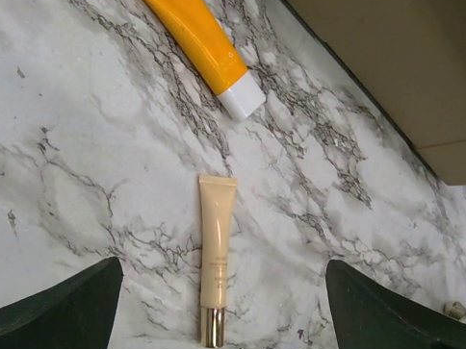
<question>Tell me whether the orange tube at column 177, row 5 is left or right of the end effector. Tell me briefly.</question>
<answer>Left, no doubt.</answer>
<question>What is the separation between the fingertips and the beige tube at column 219, row 189? Answer in a sentence.</question>
<answer>The fingertips are 14.0 cm from the beige tube at column 219, row 189.</answer>
<question>Along the approach axis only, how far from the fingertips to the orange tube at column 177, row 5? Tell me briefly.</question>
<answer>20.3 cm more.</answer>
